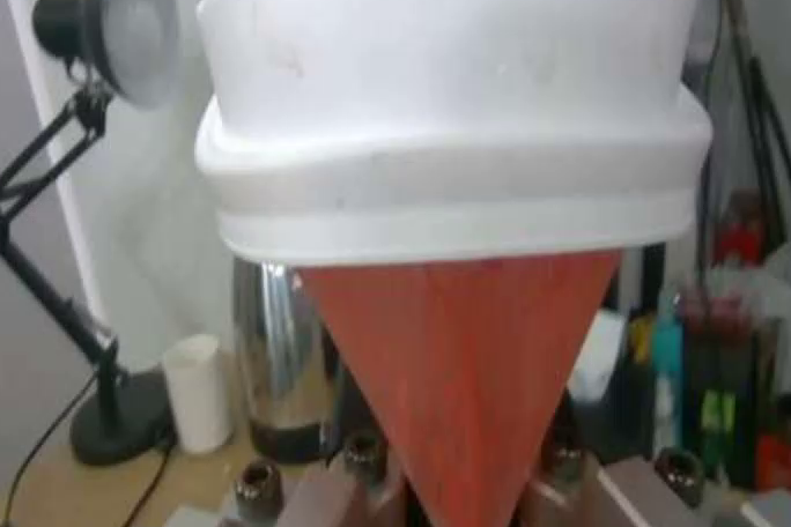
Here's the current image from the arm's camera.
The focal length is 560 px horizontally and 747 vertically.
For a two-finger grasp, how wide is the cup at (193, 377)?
approx. 0.068 meters

